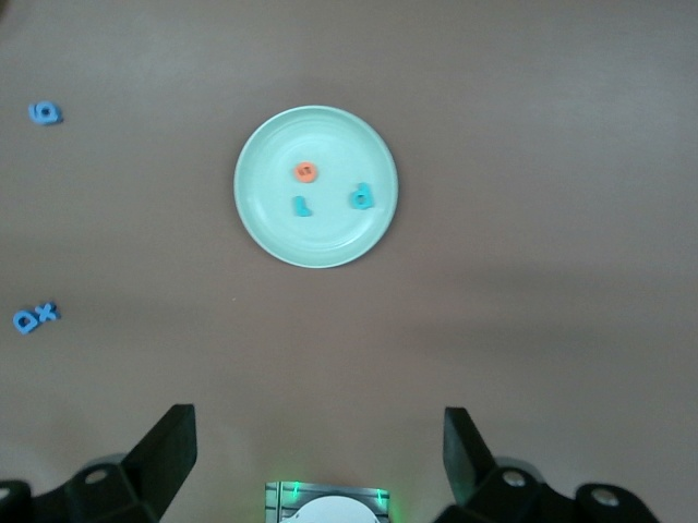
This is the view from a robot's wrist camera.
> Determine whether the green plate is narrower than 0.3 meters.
Yes.
